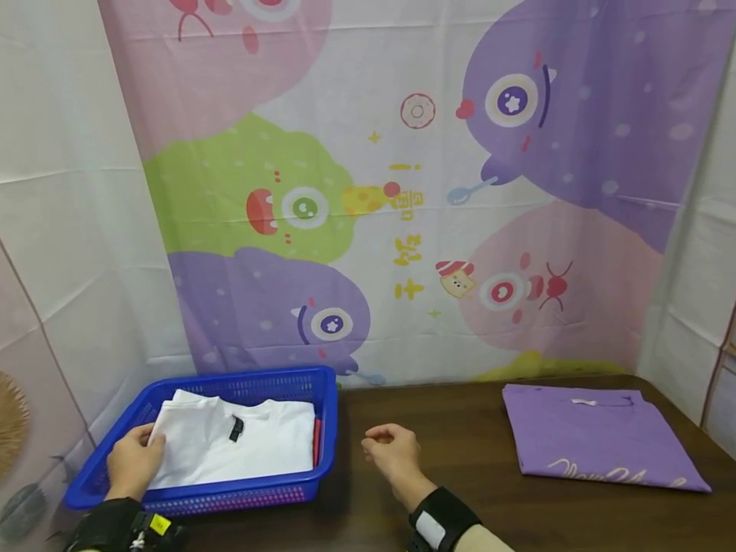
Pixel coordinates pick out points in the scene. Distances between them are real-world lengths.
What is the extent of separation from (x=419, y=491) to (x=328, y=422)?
0.222 m

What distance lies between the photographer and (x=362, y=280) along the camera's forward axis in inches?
29.16

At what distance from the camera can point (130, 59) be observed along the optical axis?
1.921 feet

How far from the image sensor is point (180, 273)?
748 millimetres

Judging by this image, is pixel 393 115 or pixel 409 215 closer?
pixel 393 115

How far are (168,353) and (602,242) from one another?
865 millimetres

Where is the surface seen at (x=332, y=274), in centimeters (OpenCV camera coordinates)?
(-6.7, -0.4, 73.2)

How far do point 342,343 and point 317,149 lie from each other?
42.0 cm

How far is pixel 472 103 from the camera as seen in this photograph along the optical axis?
0.611 metres

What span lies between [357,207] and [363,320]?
252mm

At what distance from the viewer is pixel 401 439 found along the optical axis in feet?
1.624

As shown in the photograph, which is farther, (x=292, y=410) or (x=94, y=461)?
(x=292, y=410)

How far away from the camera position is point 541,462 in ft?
1.947

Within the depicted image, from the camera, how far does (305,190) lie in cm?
66.4

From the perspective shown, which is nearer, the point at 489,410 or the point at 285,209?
the point at 285,209

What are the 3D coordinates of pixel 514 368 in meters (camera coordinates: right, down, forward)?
(0.324, 0.226, 0.839)

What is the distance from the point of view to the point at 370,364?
2.691ft

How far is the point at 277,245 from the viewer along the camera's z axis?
2.287ft

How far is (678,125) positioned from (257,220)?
69.2 centimetres

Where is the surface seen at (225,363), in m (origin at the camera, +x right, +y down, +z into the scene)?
(-0.294, 0.201, 0.810)

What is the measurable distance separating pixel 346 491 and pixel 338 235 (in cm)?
46.6
